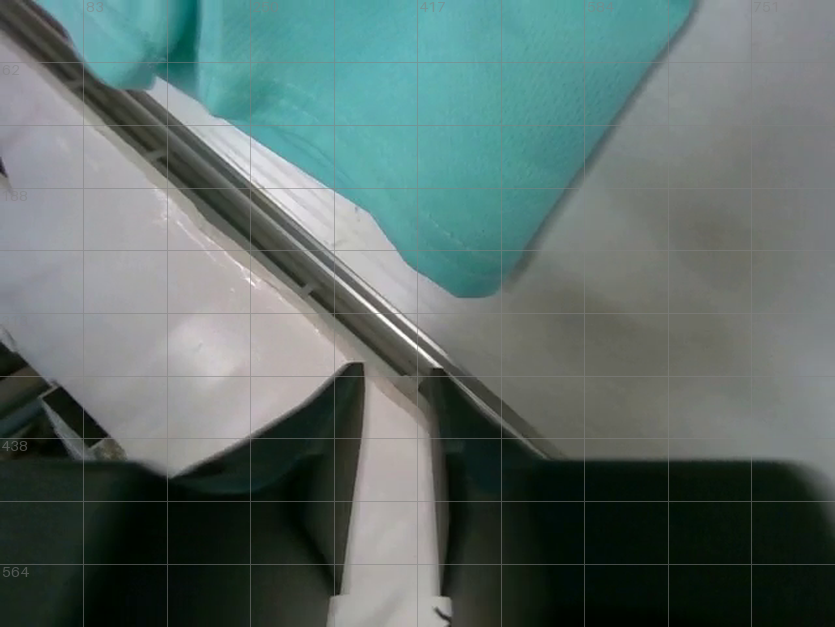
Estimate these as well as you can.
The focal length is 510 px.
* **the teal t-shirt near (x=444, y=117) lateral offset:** 12 mm right
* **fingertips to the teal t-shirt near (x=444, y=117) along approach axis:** 28 mm
